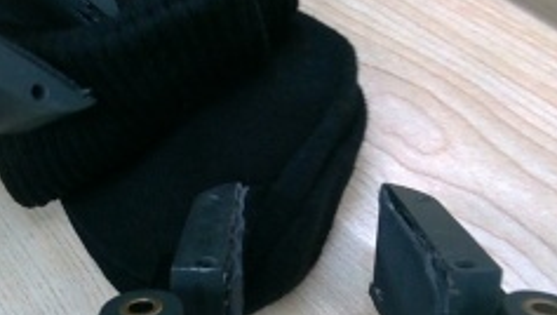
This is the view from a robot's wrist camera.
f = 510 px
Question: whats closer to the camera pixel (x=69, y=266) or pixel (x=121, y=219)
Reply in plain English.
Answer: The closer one is pixel (x=121, y=219).

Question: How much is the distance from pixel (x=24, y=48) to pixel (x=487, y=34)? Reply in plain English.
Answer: Around 12.0 cm, point to point.

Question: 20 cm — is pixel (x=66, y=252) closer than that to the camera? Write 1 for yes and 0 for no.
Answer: 1

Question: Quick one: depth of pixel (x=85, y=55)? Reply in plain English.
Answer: 9.7 cm or so.

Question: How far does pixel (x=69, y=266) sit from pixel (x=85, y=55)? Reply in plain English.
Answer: My estimate is 6.8 cm.

